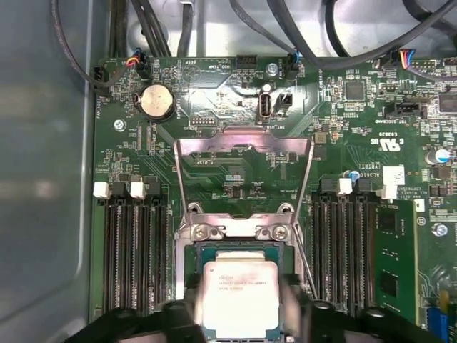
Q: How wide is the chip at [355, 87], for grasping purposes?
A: My estimate is 0.011 m.
